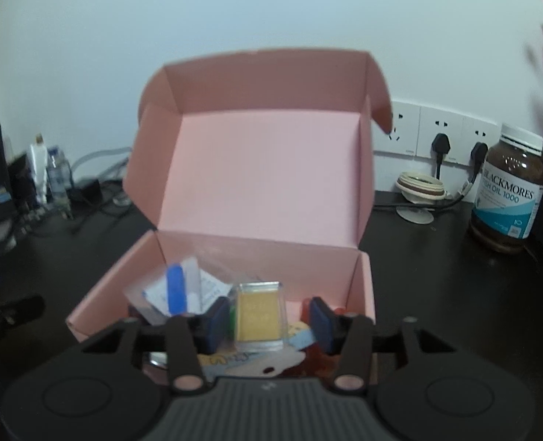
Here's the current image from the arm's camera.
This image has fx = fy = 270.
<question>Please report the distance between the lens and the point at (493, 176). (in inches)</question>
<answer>10.1 in</answer>
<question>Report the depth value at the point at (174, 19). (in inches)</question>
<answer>15.3 in</answer>
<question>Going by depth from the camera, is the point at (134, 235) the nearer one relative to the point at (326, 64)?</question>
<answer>no</answer>
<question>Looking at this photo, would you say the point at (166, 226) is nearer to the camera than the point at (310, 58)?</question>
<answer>no</answer>
